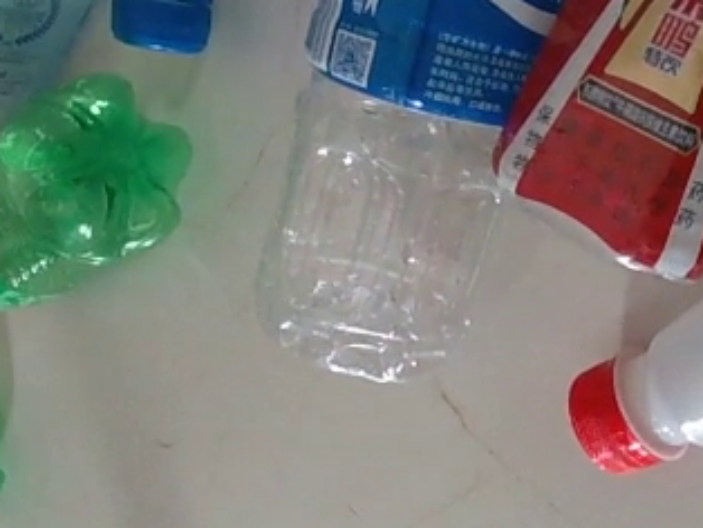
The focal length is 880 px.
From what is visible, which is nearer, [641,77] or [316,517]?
[641,77]

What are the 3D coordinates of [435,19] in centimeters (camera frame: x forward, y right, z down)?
(19.8, 1.9, -5.5)

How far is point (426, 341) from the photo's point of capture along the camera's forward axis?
232 mm

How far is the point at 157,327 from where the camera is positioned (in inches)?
13.87

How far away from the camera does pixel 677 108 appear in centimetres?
17.2

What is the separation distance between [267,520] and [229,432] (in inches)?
1.41

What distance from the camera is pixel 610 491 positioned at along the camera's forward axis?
0.251 metres

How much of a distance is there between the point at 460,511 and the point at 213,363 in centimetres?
11.1

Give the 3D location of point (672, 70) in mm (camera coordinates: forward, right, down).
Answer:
(172, 64, -39)

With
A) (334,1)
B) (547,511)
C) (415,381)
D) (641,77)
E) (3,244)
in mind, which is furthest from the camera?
(3,244)

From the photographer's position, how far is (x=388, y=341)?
0.747 feet

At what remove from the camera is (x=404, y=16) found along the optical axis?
0.200 meters

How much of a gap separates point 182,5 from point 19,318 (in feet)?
0.614

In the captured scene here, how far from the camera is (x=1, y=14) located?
1.038ft

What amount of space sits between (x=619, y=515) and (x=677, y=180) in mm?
120

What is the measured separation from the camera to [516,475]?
0.269 meters

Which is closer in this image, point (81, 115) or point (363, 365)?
point (363, 365)

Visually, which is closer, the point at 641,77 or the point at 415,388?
the point at 641,77

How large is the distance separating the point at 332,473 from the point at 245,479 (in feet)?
0.140

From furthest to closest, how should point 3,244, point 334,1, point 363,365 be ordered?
point 3,244
point 363,365
point 334,1

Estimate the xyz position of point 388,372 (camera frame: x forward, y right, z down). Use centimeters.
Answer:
(23.3, 1.0, 2.9)

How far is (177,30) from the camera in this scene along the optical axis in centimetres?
28.1

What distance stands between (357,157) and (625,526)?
5.30 inches
